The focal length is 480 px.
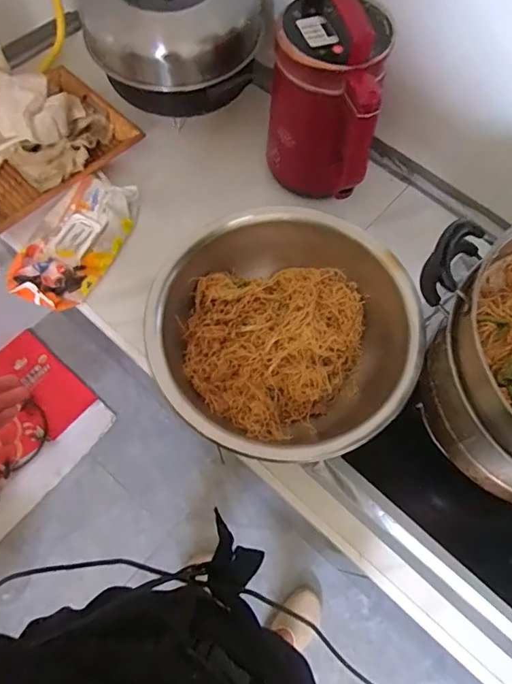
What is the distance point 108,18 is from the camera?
794 mm

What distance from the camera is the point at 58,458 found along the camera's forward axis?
147.0 centimetres

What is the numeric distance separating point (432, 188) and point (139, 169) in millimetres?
554

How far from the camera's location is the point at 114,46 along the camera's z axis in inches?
30.28

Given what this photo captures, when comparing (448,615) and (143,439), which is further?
(143,439)

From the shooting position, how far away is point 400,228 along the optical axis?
870mm

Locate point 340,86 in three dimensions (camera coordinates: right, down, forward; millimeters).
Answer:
(118, -355, 658)

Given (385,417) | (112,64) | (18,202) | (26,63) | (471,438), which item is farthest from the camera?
(26,63)

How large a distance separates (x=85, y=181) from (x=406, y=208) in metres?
0.590

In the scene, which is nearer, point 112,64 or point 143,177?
point 112,64

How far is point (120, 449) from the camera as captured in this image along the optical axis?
59.16 inches

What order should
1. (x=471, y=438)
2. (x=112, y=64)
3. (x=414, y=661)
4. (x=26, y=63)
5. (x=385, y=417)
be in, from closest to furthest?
1. (x=471, y=438)
2. (x=385, y=417)
3. (x=112, y=64)
4. (x=26, y=63)
5. (x=414, y=661)

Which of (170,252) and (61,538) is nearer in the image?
(170,252)

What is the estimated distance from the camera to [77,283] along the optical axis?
0.800 m

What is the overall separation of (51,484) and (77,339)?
48.4cm

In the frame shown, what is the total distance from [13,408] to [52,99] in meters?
0.630

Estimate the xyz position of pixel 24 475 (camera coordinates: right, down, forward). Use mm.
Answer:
(-692, 398, 1440)

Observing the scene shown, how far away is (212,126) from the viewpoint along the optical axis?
0.929m

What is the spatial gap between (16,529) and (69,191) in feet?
3.353

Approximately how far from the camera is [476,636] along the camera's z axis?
600mm

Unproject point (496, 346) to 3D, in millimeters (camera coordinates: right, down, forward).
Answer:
(256, 4, 503)

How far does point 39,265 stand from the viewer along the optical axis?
2.611ft

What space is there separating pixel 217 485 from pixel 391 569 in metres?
0.905
